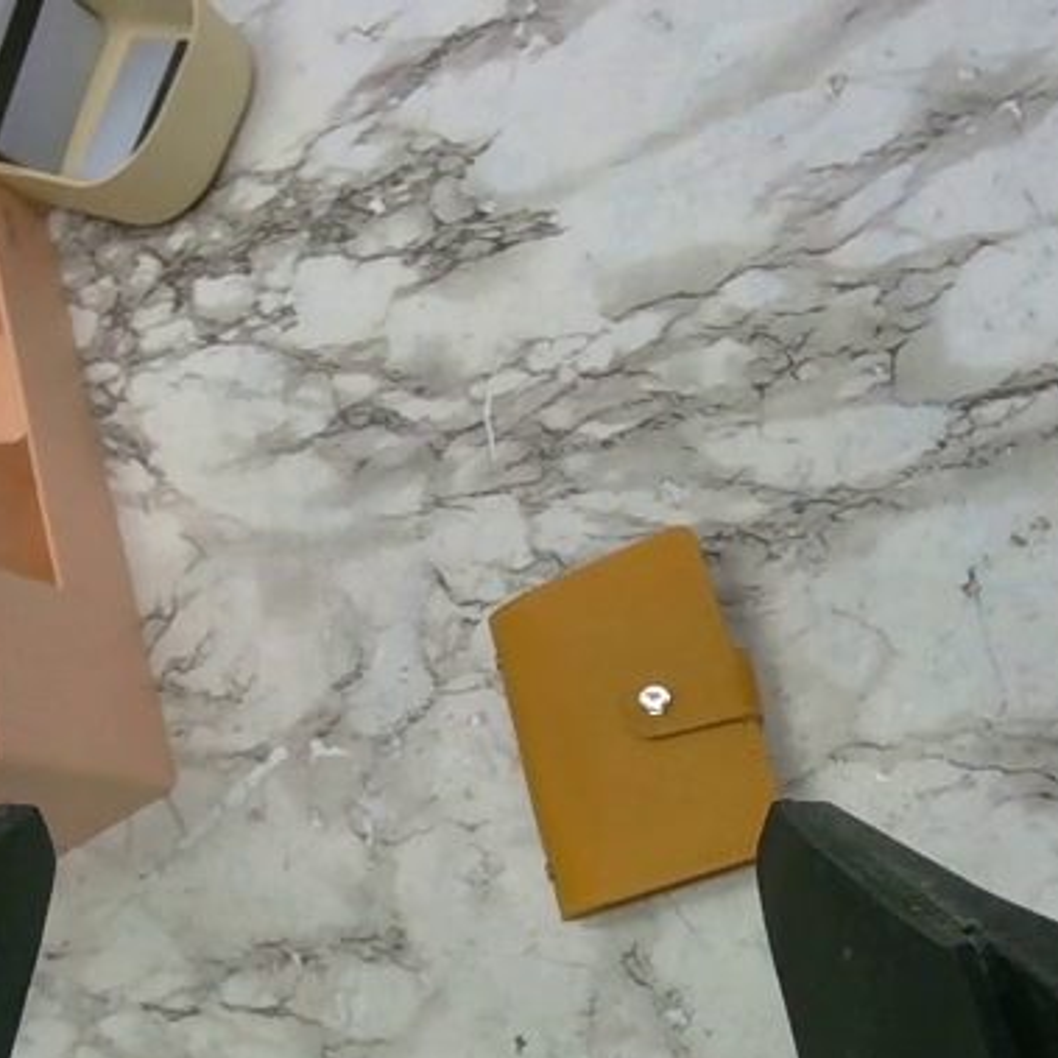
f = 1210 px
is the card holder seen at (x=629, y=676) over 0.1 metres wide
No
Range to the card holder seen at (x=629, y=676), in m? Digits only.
0.373
